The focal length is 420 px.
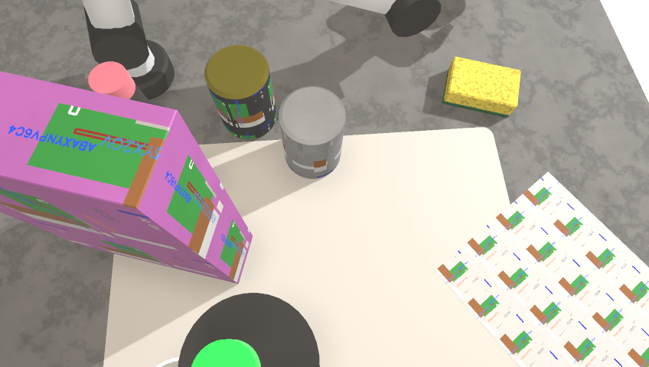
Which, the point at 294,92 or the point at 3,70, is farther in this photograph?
the point at 3,70

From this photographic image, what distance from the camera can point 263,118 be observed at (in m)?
0.537

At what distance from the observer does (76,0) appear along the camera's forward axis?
2.137 feet

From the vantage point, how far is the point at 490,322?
0.498 metres

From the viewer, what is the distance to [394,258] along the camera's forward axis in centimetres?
52.2

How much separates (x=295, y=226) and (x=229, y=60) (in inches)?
8.45

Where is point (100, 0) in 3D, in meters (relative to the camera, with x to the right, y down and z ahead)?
(-0.234, -0.192, 0.444)

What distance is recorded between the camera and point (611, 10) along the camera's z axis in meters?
1.577

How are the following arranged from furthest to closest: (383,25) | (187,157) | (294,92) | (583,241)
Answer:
(383,25)
(583,241)
(294,92)
(187,157)

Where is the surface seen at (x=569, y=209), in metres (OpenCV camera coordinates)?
(0.316, 0.034, 0.548)

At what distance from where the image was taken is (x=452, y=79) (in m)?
0.577

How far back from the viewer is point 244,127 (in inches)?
21.17

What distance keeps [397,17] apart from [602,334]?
441 mm

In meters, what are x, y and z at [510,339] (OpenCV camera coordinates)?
(0.215, 0.180, 0.492)

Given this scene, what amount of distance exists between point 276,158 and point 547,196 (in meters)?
0.359

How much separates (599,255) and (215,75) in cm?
51.4

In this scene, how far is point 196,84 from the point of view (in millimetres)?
603

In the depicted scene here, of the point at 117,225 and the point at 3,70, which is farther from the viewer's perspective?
the point at 3,70

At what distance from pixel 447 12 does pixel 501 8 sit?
87 mm

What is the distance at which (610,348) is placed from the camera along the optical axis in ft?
1.609

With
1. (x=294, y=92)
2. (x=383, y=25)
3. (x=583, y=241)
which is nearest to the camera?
(x=294, y=92)

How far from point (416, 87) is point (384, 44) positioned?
0.280 feet

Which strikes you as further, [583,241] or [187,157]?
[583,241]
